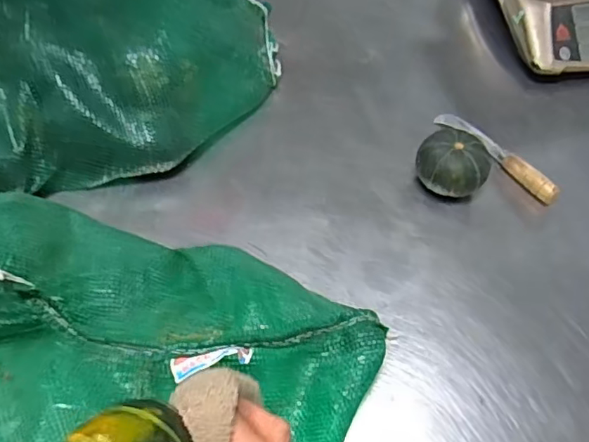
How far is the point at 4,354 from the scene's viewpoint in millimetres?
583

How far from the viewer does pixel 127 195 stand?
2.353 ft

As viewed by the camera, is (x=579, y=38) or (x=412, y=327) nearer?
(x=412, y=327)

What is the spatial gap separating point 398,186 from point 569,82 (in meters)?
0.36

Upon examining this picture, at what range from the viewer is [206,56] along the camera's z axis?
73.2cm

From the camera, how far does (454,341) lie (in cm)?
59.5

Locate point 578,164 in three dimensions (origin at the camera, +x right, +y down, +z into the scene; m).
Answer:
(0.394, -0.078, 0.729)

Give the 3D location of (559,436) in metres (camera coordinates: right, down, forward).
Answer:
(0.276, 0.225, 0.532)

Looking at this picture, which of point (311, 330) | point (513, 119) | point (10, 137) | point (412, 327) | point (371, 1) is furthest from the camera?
point (371, 1)

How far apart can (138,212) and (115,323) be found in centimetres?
19.6

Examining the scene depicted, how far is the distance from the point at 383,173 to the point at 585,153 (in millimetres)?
289

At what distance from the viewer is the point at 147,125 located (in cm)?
69.3

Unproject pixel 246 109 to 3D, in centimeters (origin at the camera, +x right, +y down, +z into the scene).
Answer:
(-6.5, -15.6, 78.9)

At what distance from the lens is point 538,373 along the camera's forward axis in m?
0.57

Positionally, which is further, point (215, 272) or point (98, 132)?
point (98, 132)

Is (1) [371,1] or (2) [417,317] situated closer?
(2) [417,317]

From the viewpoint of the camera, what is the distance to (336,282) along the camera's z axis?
642 millimetres

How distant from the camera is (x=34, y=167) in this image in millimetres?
687

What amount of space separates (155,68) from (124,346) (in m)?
0.34

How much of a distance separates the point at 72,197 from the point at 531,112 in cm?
65.9

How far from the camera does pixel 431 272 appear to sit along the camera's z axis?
2.118 feet

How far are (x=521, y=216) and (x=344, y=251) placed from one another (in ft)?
0.80

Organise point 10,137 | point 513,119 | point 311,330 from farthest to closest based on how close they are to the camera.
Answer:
point 513,119, point 10,137, point 311,330
